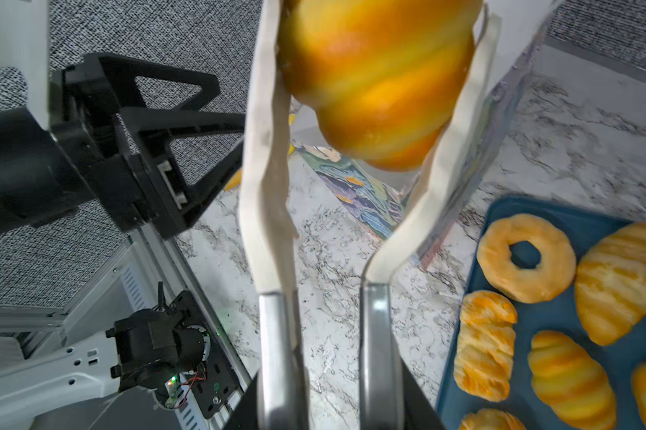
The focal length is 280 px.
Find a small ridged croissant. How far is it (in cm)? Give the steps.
Position in the image: (571, 381)
Endpoints: (550, 406), (594, 361)
Span in the image = sqrt((594 - 550)^2 + (406 - 361)^2) = 63 px
True span: about 6.3 cm
Distance = focal length * true span / span in the image = 280 * 6.3 / 63 = 28.0 cm
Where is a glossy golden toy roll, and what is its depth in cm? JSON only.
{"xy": [377, 43], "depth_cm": 7.3}
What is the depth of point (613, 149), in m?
0.387
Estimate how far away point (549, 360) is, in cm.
30.6
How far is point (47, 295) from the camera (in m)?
0.594
